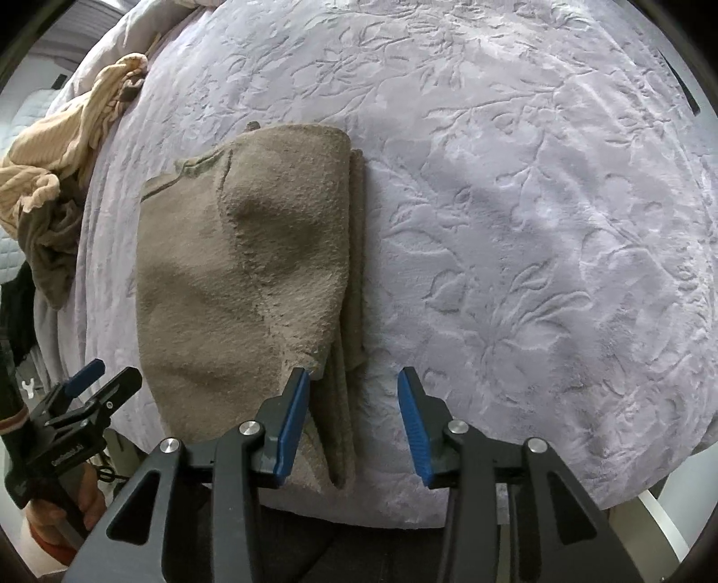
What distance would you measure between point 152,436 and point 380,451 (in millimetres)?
318

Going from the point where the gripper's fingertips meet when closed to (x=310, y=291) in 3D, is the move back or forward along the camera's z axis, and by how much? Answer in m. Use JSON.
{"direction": "forward", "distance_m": 0.031}

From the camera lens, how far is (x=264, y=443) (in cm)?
7.2

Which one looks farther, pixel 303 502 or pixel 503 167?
pixel 303 502

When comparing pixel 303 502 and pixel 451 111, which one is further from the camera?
pixel 303 502

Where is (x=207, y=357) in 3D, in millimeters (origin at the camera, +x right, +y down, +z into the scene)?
(-106, 37, 180)

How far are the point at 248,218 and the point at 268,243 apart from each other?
2.1cm

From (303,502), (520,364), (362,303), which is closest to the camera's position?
(520,364)

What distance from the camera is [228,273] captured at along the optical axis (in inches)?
6.75

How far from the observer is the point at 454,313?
0.158 m

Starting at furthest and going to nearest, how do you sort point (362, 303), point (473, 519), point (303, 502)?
point (303, 502)
point (362, 303)
point (473, 519)

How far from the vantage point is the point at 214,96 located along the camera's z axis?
0.229m

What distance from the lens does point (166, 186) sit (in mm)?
217

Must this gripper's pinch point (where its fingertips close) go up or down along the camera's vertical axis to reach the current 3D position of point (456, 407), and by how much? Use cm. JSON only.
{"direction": "down", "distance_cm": 2.5}

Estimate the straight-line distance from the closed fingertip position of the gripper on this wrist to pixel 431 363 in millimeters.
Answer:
56

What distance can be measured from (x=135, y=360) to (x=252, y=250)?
0.264 metres

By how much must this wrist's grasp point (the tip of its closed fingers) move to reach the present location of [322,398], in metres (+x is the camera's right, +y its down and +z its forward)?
(-0.019, 0.018, 0.029)

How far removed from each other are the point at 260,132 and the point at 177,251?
114 mm

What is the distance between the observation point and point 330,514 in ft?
0.656

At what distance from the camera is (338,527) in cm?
22.2

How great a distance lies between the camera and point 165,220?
0.202 m

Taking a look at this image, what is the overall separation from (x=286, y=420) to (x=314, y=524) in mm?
253

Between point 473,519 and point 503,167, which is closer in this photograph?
point 473,519

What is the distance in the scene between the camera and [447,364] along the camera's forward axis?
15.7cm

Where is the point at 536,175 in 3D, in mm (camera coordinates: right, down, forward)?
(119, -85, 137)

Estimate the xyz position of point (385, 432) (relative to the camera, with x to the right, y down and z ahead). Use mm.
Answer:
(22, 85, 174)

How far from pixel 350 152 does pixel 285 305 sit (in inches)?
4.27
